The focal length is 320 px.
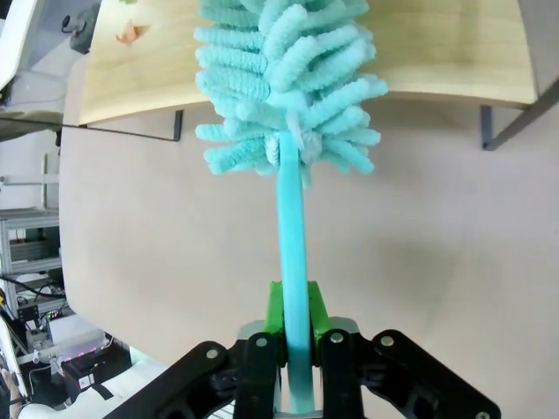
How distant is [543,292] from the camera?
24.3cm

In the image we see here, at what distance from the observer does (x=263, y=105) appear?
0.131m

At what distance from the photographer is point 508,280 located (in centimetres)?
26.3

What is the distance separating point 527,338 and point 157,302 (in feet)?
1.727

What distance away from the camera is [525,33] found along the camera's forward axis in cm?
12.1

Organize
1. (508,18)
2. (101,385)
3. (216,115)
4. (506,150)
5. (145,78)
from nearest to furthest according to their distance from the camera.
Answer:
(508,18) < (145,78) < (506,150) < (216,115) < (101,385)

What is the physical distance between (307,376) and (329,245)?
0.237 m

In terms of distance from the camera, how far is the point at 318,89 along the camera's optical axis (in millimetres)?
142

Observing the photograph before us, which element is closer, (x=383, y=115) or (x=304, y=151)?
(x=304, y=151)

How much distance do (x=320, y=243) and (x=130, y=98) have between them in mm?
247

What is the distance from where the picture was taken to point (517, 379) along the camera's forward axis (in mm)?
252

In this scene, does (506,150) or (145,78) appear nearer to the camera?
(145,78)

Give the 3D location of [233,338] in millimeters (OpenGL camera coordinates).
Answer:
(-65, -180, -417)

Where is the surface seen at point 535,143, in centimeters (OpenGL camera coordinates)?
(26.0, 6.9, -24.2)

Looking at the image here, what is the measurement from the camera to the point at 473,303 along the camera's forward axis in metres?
0.280

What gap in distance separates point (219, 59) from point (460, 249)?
28.2 cm

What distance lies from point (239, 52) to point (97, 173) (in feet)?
1.692

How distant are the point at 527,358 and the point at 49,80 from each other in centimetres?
287.0

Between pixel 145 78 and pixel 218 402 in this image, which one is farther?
pixel 145 78

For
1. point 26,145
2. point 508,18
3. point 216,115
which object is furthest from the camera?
point 26,145

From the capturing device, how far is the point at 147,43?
23.6 centimetres

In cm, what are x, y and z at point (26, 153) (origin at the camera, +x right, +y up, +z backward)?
(-264.5, 59.4, -252.4)

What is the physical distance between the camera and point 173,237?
452 millimetres
